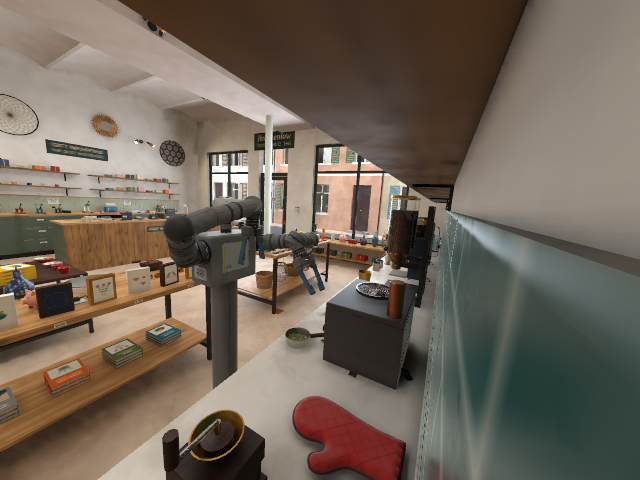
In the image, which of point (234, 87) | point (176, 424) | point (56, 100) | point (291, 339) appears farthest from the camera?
point (56, 100)

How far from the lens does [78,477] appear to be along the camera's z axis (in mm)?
1210

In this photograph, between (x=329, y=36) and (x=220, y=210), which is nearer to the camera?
(x=329, y=36)

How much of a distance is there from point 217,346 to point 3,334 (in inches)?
37.43

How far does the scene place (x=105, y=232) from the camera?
14.379ft

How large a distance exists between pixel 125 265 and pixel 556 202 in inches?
242.26

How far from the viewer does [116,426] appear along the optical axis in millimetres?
1483

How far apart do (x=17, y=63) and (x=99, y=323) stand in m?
6.32

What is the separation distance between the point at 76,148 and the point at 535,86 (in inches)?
335.49

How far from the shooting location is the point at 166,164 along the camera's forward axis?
7479 millimetres

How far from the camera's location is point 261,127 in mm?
6859

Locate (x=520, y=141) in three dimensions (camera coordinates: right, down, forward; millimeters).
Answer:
(90, -44, 103)

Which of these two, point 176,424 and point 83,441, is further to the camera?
point 83,441

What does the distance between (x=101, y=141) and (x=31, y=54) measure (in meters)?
1.81

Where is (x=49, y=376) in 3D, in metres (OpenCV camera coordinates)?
(-1.750, 0.883, 1.484)

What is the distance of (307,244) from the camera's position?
3.838 ft

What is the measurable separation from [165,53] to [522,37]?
4.50m

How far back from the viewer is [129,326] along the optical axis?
2.58 m

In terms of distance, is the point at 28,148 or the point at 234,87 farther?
the point at 28,148

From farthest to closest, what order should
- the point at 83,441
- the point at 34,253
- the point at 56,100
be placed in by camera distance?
1. the point at 56,100
2. the point at 34,253
3. the point at 83,441

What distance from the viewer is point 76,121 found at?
5589mm

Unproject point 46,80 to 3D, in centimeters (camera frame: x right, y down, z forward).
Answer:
(-608.9, -355.1, 510.6)

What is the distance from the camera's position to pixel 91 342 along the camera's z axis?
227.7 cm
